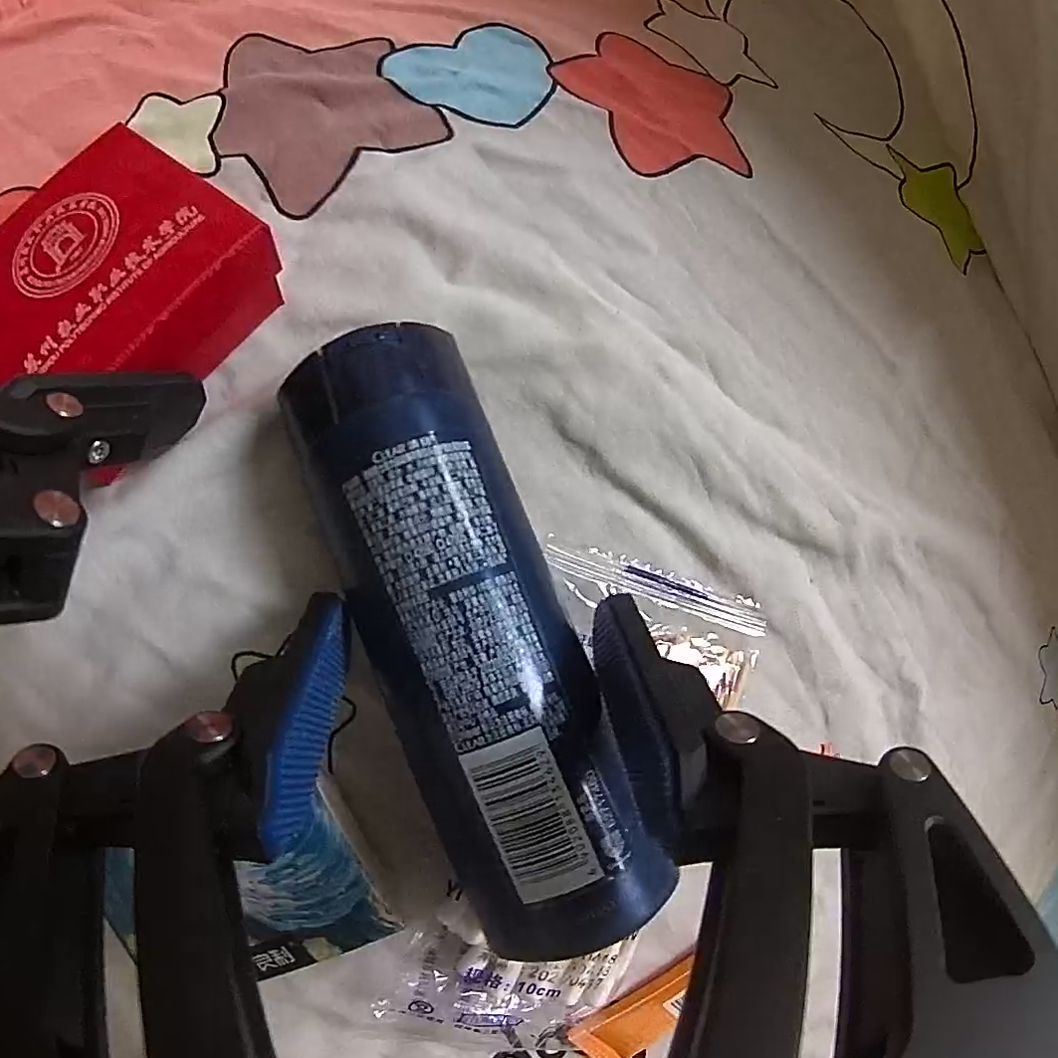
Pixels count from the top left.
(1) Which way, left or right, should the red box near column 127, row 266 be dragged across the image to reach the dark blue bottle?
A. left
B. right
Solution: B. right
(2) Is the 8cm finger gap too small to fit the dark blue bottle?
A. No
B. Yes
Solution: A. No
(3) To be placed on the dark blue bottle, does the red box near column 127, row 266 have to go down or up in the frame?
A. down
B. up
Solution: A. down
